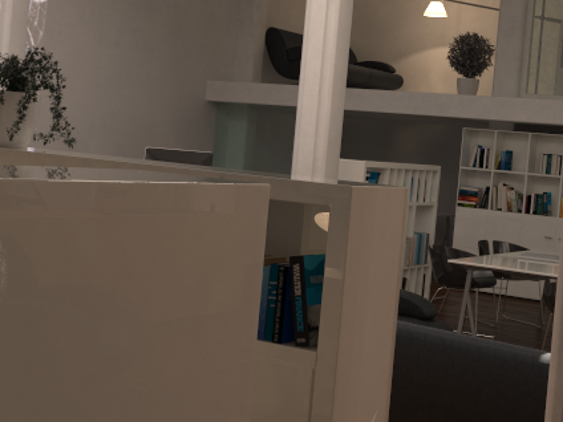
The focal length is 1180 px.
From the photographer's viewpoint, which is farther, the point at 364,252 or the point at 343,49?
the point at 343,49

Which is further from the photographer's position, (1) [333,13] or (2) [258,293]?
(1) [333,13]

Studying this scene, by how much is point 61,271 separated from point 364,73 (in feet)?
62.3

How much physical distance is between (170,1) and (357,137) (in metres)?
6.45

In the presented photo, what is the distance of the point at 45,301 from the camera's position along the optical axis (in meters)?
2.95

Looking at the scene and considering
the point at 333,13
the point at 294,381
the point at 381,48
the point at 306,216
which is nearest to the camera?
the point at 294,381

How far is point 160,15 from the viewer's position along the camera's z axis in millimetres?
18685

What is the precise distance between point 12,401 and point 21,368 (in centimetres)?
8

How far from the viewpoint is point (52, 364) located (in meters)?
3.00

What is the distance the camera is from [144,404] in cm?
339

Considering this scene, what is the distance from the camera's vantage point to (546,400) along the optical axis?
19.3ft

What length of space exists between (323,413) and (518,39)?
14739 mm

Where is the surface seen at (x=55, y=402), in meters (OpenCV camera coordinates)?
(-0.58, 0.49, 3.03)

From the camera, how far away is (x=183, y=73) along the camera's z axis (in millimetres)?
19471

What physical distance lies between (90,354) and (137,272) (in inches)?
11.0

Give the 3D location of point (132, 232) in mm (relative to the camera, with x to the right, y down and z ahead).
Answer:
(-413, 61, 3244)

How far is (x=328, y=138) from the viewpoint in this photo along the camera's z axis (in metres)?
13.0

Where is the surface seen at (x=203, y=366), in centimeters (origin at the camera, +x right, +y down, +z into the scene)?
(-24, 48, 365)

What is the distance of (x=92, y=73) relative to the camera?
17.3m

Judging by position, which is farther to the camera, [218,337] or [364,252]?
[364,252]

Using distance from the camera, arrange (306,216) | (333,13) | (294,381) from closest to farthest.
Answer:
(294,381)
(306,216)
(333,13)

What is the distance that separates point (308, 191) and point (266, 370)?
28.3 inches

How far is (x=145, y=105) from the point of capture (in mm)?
18611
